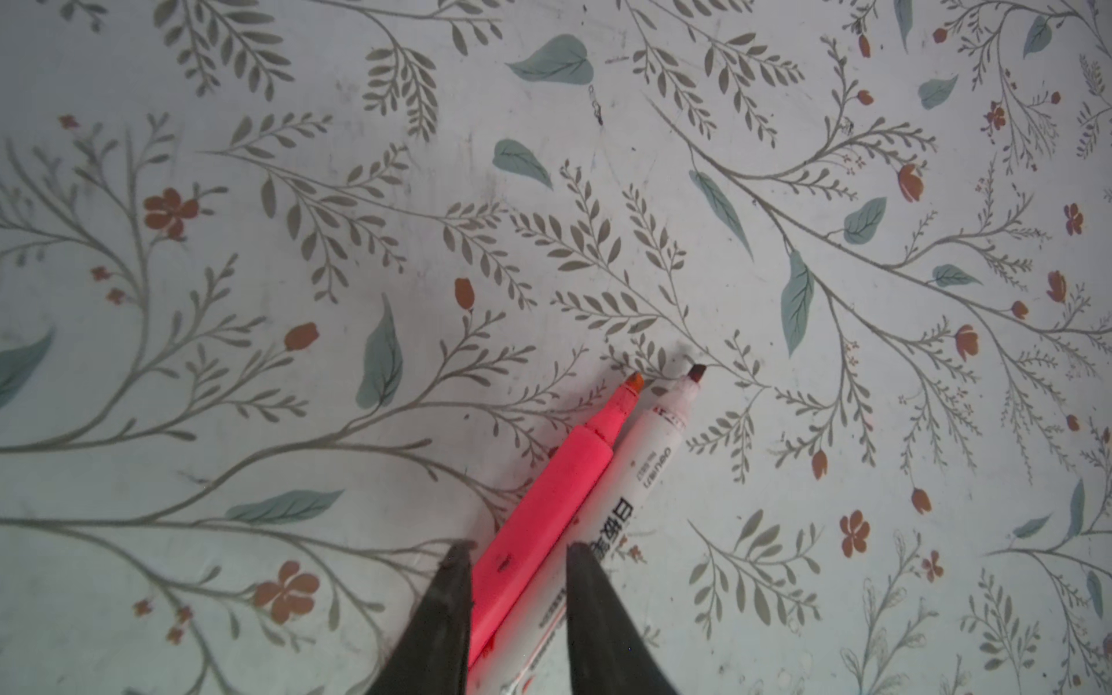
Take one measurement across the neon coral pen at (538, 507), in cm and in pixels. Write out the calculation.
Real size: about 1.5 cm
Edges: (523, 497), (565, 526)
Size in the image = sqrt((565 - 523)^2 + (526 - 497)^2) = 51 px
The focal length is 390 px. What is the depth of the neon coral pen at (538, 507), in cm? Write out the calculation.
Depth = focal length * real size / size in the image = 390 * 1.5 / 51 = 11.5 cm
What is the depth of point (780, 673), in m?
0.15
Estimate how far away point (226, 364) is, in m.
0.11
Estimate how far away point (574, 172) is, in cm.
14.1
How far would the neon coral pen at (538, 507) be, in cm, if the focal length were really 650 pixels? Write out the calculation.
Depth = focal length * real size / size in the image = 650 * 1.5 / 51 = 19.1 cm
